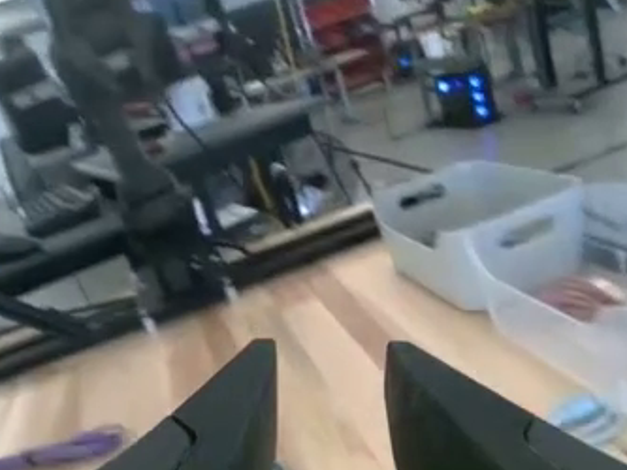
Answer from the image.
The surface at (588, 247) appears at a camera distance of 56.0cm.
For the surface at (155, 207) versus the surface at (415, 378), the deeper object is the surface at (155, 207).
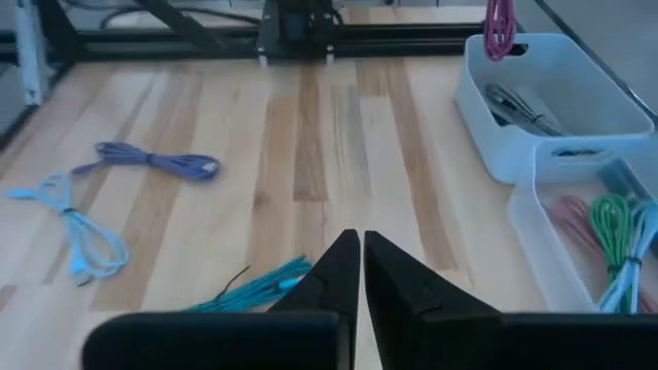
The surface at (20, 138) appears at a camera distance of 43.5cm.
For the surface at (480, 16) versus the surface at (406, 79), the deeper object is the surface at (480, 16).
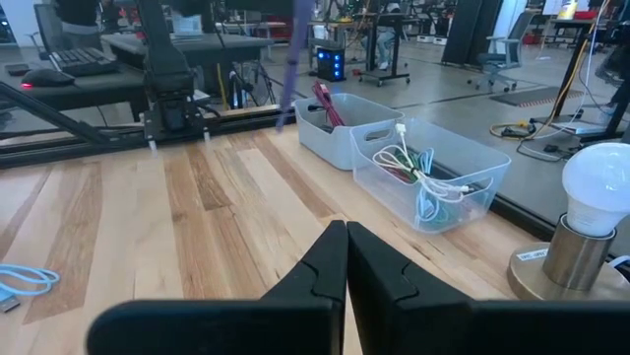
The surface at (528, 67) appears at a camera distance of 529.5cm.
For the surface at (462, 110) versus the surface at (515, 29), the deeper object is the surface at (515, 29).
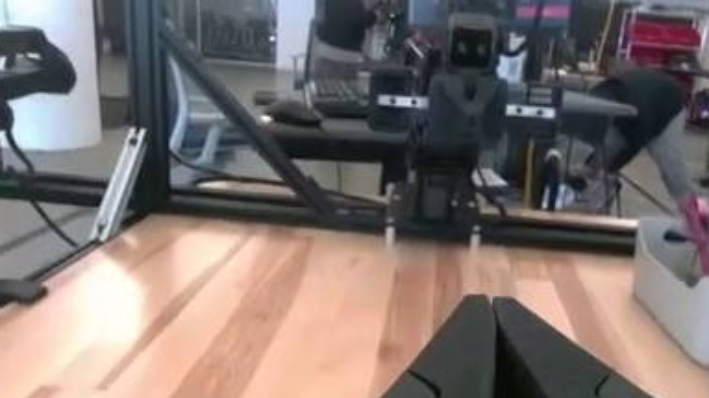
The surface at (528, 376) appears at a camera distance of 7.5cm.
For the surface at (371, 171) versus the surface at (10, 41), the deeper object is the surface at (371, 171).
